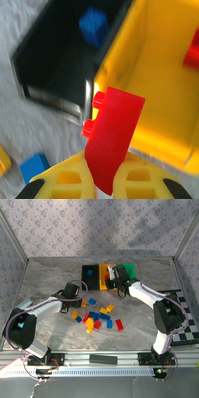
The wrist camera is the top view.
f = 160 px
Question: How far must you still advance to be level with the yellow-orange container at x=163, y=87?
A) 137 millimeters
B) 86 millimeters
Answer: A

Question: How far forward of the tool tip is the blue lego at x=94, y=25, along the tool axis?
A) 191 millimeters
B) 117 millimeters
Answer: A

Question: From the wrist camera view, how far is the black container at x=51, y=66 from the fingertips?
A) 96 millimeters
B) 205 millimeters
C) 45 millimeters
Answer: B

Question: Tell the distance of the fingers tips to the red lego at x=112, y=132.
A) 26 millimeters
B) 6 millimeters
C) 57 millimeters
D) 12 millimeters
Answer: A

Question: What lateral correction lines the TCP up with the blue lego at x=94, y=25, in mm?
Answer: Left by 11 millimeters

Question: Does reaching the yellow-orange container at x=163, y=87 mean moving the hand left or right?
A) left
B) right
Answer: B

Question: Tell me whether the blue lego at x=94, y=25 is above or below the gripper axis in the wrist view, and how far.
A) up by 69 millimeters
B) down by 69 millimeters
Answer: A

